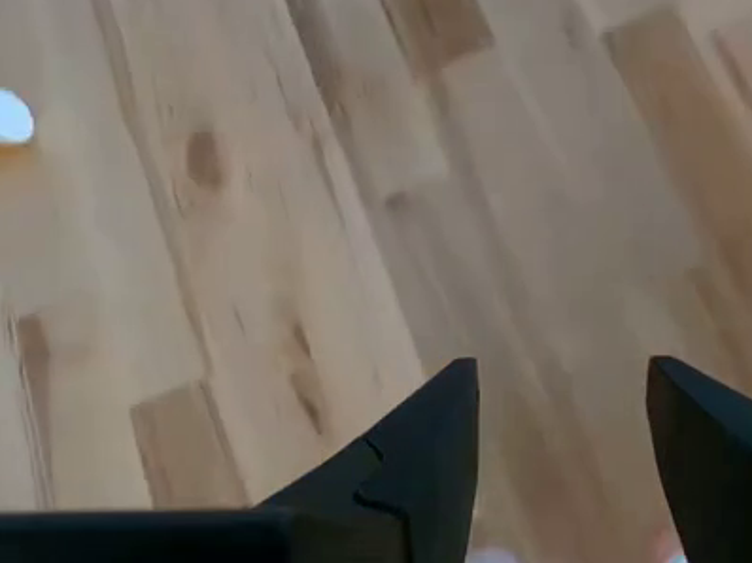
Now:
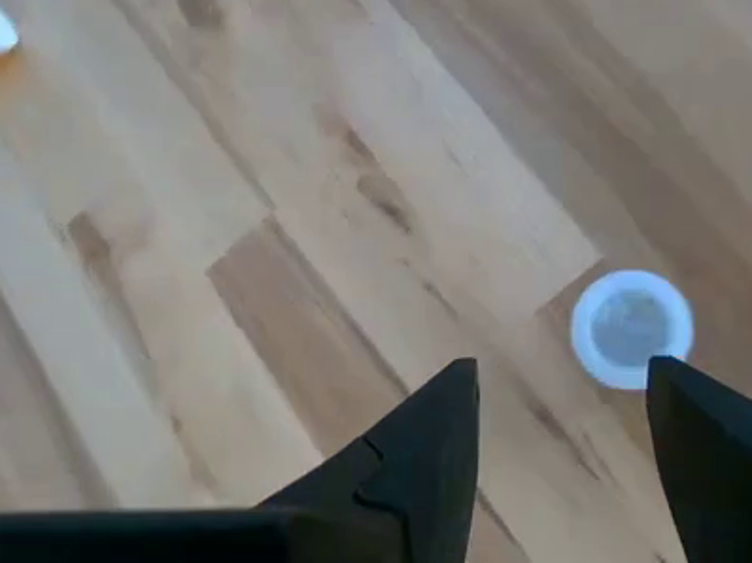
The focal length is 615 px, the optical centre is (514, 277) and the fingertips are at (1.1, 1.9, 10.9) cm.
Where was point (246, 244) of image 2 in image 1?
[176, 397]
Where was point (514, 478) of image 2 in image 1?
out of view
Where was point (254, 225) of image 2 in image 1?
[188, 381]
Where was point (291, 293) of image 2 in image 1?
[201, 457]
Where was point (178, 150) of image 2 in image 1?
[142, 286]
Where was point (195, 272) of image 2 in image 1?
[120, 405]
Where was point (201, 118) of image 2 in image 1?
[172, 264]
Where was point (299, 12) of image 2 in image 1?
[288, 200]
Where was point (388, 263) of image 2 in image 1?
[294, 457]
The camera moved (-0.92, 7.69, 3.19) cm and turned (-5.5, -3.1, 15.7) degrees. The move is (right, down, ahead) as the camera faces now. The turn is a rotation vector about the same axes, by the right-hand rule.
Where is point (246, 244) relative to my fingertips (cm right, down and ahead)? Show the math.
Same point in image 1: (176, 397)
Lens distortion: small
Corrected for the turn = (176, 397) rotated by (5.5, 3.1, -15.7) degrees = (259, 413)
Shift in y = 413 - 244 = 169 px
Pixels from centre = 413 - 277 = 136 px
Depth = (focal length * move down - pixels from centre * move ahead) / shift = (615 * 7.69 - 136 * 3.19) / 169 = (4729.35 - 433.84) / 169 = 4295.51 / 169 = 25.4 cm
Right of the camera = (x - centre x) * depth / focal length = (246 - 514) * 25.4 / 615 = -11.1 cm
Down from the camera = (y - centre y) * depth / focal length = (244 - 277) * 25.4 / 615 = -1.4 cm
Offset = (right, down, depth) - fingertips = (-11.1, -1.4, 25.4) - (1.1, 1.9, 10.9) = (-12.2, -3.3, 14.5) cm
Between the fingers? no
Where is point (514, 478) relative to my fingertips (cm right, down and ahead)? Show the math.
Same point in image 1: out of view, so can't triangulate
Depth by eye: about 22.1 cm
Right of the camera = (x - centre x) * depth / focal length = (514 - 514) * 22.1 / 615 = 0.0 cm
Down from the camera = (y - centre y) * depth / focal length = (478 - 277) * 22.1 / 615 = 7.2 cm
Offset = (right, down, depth) - fingertips = (0.0, 7.2, 22.1) - (1.1, 1.9, 10.9) = (-1.1, 5.3, 11.2) cm
Between the fingers? no
